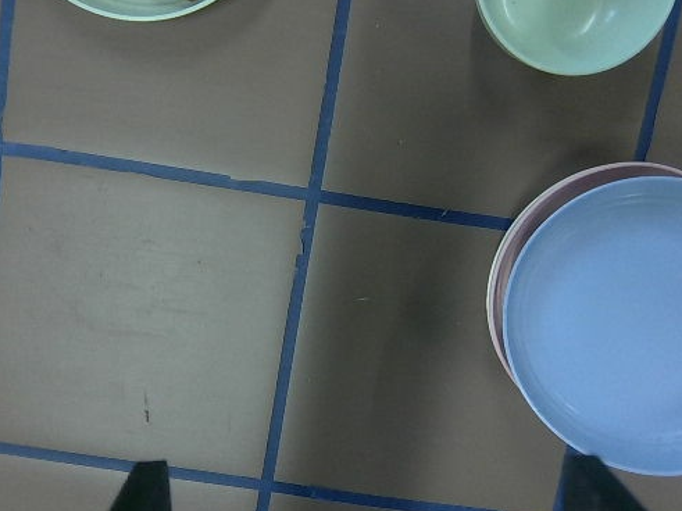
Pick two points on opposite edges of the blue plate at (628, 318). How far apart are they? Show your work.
Physical size ≈ 21.1 cm
Edges: (628, 179), (628, 470)
Size in pixels = 470 − 179 = 291 px
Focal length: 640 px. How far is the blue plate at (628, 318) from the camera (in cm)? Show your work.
Depth = focal length × physical size ÷ size in pixels = 640 × 21.1 ÷ 291 = 46.4 cm
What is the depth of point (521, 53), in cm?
44.2
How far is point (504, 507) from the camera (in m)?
0.530
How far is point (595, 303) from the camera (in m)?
0.485
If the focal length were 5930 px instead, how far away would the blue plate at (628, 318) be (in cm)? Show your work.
Depth = focal length × physical size ÷ size in pixels = 5930 × 21.1 ÷ 291 = 430.0 cm
